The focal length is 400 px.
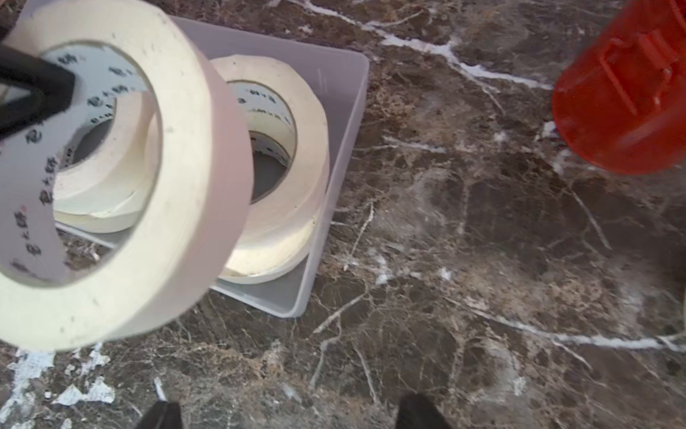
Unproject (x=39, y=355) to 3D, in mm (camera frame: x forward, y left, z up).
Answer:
(281, 237, -104)

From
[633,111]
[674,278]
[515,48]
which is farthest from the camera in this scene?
[515,48]

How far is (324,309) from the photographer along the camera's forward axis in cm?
29.3

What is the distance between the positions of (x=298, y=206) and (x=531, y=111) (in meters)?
0.206

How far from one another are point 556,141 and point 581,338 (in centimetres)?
13.0

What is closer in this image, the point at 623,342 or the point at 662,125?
the point at 662,125

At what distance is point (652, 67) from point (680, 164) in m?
0.121

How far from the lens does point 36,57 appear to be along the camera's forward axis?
12.3cm

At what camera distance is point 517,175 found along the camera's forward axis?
12.45 inches

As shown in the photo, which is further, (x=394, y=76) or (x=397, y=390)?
(x=394, y=76)

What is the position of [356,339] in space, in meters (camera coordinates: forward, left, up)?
(0.288, -0.007, -0.081)

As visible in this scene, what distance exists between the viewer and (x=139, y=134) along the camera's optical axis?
243mm

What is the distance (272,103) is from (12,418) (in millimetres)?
296

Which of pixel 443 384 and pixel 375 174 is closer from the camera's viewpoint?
pixel 443 384

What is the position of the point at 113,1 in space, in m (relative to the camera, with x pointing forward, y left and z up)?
(0.122, 0.078, 0.068)

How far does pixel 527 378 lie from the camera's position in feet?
0.934

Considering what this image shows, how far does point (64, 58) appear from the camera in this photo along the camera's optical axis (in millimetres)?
127

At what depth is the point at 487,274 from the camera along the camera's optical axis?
30.0cm

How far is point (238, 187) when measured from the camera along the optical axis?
0.129m

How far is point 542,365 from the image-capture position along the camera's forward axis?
0.287 m

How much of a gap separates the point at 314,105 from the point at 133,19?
133 millimetres

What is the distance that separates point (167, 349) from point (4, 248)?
18.3cm

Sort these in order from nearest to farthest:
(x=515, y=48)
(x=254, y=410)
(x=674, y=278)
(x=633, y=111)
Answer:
(x=633, y=111)
(x=254, y=410)
(x=674, y=278)
(x=515, y=48)
